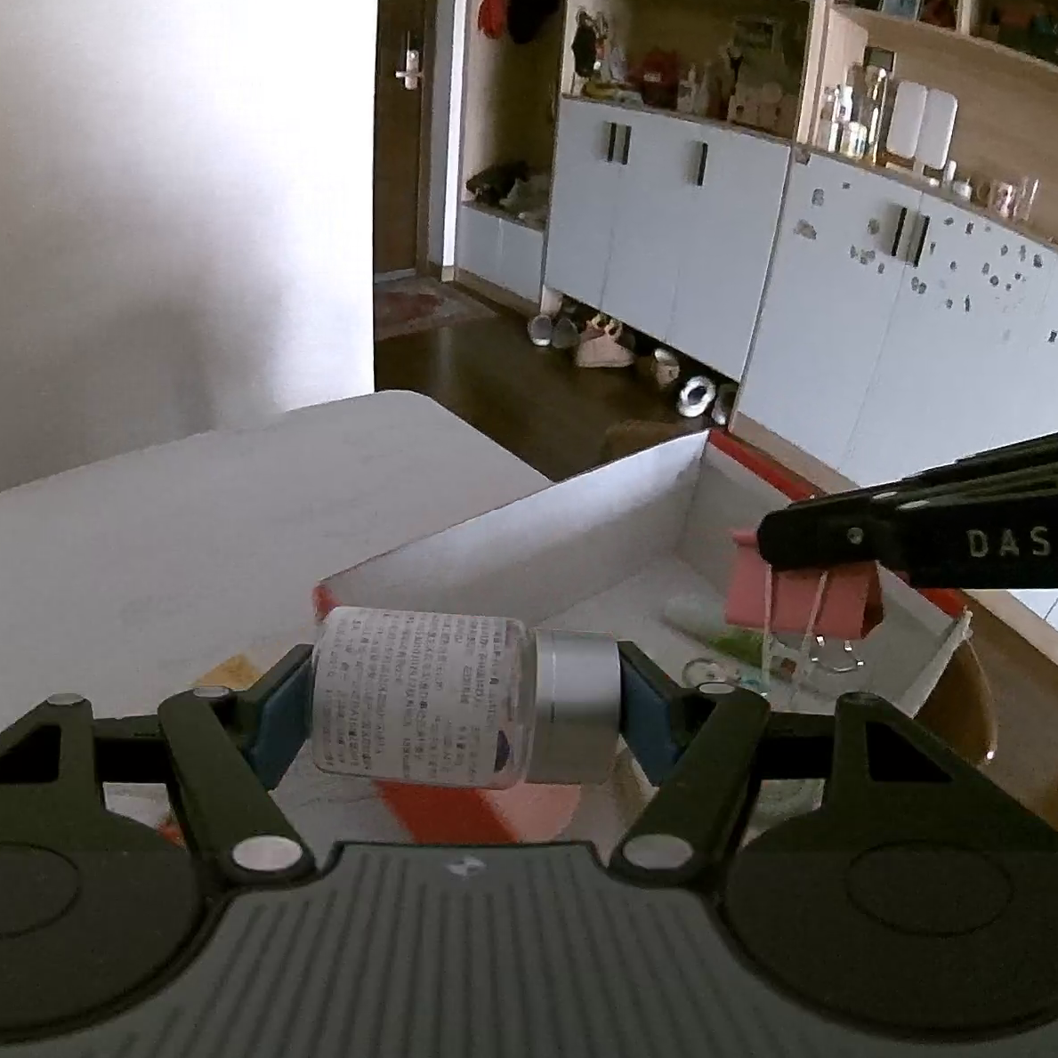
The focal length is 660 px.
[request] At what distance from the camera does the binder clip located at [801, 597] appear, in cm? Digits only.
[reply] 19.3
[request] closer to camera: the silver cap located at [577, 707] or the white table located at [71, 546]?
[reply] silver cap
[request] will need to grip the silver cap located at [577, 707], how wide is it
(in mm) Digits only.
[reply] 15
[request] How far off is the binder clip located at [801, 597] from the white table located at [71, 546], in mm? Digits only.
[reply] 450
